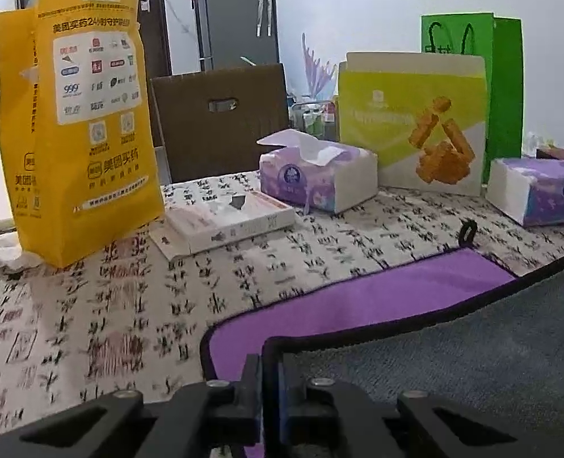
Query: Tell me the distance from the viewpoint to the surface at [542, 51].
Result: ~83.9 cm.
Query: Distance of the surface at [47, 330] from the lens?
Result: ~32.7 cm.
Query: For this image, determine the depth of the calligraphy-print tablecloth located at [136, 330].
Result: ~32.5 cm.
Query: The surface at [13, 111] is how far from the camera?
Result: ~40.0 cm.
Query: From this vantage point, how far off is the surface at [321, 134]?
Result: ~206.8 cm.
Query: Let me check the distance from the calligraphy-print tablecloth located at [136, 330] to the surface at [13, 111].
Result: ~29.7 cm.
